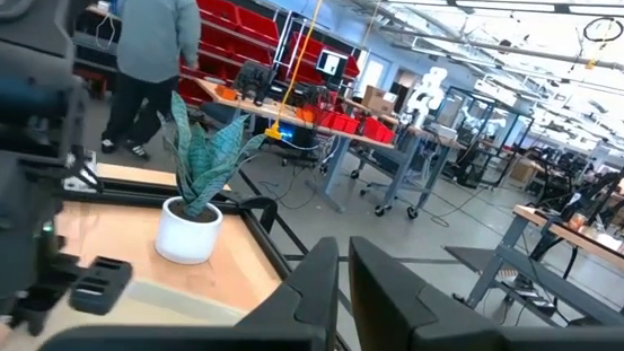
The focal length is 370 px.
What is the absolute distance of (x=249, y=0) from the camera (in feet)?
14.579

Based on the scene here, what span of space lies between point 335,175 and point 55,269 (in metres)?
3.343

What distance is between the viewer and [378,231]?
10.613ft

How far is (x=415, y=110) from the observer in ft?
11.548

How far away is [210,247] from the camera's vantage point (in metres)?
0.570

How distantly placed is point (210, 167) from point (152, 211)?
21.0cm

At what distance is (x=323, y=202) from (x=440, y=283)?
1.282 meters

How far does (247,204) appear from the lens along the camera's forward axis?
0.765 metres

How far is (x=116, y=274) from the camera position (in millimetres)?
295

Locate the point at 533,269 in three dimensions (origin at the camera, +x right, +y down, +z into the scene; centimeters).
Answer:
(135.4, 57.4, 220.7)

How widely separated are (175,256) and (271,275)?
157mm

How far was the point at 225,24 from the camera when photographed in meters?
4.065

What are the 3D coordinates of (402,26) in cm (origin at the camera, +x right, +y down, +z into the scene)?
(125.3, -206.8, 511.4)

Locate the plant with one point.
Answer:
(198,175)

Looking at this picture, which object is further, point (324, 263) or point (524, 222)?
point (524, 222)

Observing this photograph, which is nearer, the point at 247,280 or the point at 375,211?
the point at 247,280

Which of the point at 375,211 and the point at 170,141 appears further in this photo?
the point at 375,211

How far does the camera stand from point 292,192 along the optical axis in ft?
11.328
